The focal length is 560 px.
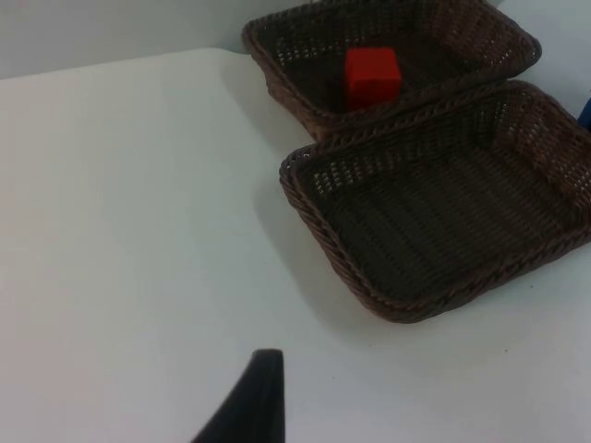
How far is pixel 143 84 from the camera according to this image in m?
0.656

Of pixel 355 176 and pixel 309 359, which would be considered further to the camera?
pixel 355 176

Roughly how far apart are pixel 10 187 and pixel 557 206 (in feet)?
1.724

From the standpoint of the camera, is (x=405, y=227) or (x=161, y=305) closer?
(x=161, y=305)

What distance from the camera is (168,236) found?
20.58 inches

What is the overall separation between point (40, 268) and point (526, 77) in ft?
1.912

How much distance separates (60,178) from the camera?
561mm

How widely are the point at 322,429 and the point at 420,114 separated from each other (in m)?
0.304

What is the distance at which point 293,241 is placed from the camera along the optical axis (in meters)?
0.526

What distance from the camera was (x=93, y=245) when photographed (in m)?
0.513

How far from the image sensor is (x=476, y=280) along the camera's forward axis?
431 mm

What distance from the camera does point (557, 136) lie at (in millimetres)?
556

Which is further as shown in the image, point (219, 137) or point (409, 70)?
point (409, 70)

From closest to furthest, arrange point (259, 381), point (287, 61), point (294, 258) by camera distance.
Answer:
point (259, 381) < point (294, 258) < point (287, 61)

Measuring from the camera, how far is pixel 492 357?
0.462 m

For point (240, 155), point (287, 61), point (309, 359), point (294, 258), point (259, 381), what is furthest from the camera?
point (287, 61)

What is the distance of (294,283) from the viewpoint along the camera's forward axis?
49.7 cm

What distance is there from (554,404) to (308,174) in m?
0.273

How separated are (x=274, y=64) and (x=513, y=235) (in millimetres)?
285

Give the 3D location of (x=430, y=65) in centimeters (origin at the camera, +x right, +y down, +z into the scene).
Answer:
(15.6, -19.8, 67.5)

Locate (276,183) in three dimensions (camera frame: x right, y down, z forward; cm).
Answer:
(-2.3, -4.9, 57.0)

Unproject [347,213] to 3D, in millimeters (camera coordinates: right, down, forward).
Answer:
(45, -17, 530)

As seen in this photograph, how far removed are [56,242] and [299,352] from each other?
24.2 centimetres
